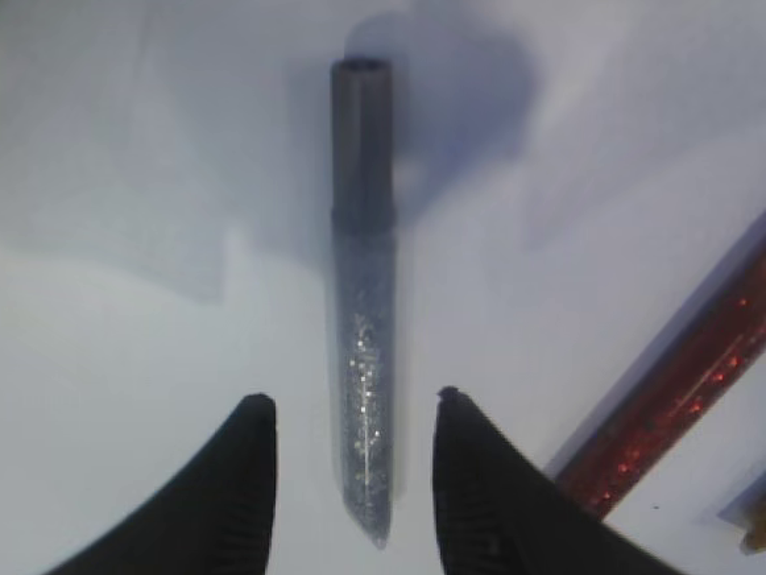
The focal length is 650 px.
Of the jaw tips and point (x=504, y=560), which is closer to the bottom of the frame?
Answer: point (x=504, y=560)
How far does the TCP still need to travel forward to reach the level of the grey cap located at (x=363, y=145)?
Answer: 0.030 m
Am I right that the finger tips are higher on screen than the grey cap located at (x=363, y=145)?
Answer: no
